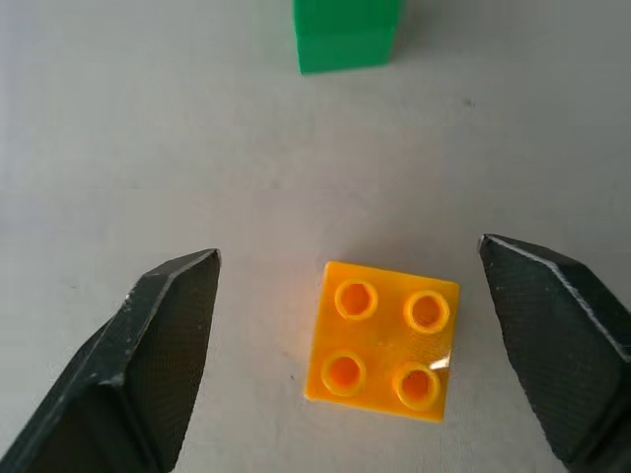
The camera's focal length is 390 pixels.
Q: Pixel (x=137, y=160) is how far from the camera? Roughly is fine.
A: About 0.14 metres.
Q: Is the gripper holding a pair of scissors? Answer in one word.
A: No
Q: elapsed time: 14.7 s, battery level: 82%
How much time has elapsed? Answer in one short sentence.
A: The elapsed time is 14.7 s.
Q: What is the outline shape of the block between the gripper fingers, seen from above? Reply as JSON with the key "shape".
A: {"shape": "square"}
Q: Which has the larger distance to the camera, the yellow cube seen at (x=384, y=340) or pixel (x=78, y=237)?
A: Pixel (x=78, y=237) is farther.
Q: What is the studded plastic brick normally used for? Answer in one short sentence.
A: It is normally used as a toy for building things by joining it to other bricks.
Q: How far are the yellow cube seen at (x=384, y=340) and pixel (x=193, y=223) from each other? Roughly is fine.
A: That's roughly 0.07 metres.
